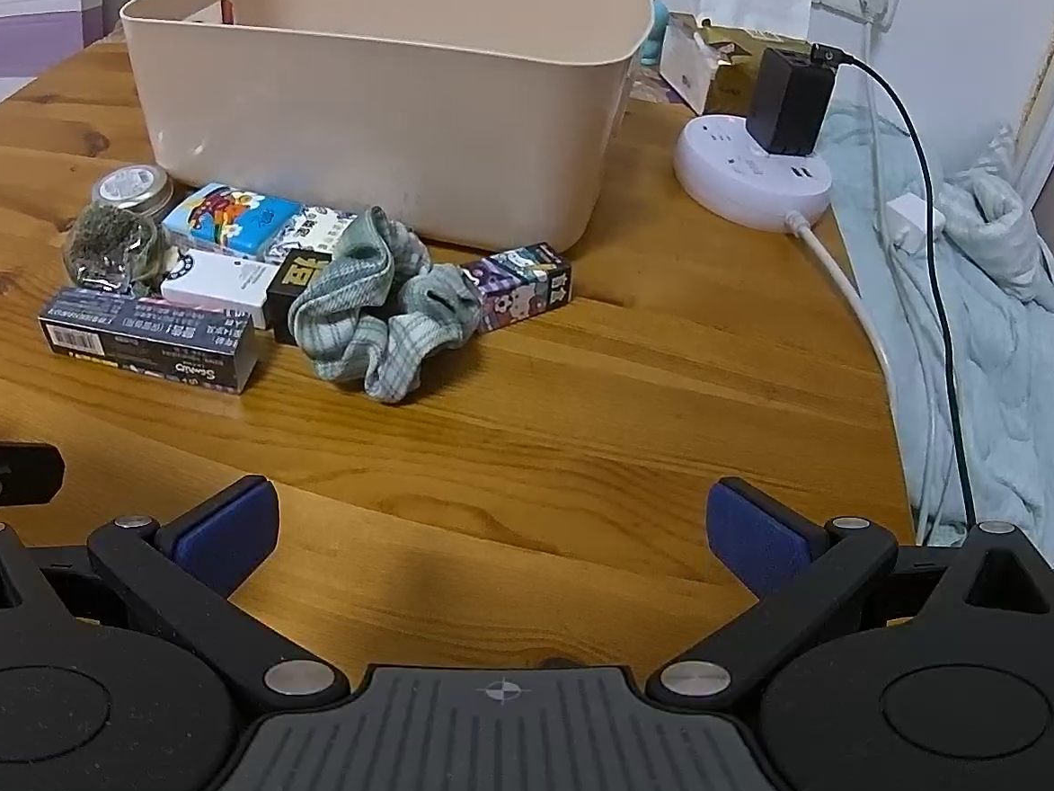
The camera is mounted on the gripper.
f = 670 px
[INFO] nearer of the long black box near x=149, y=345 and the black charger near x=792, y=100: long black box
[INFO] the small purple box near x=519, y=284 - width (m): 0.03
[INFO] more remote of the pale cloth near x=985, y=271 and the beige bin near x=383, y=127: pale cloth
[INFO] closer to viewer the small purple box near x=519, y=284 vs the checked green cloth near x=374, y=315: checked green cloth
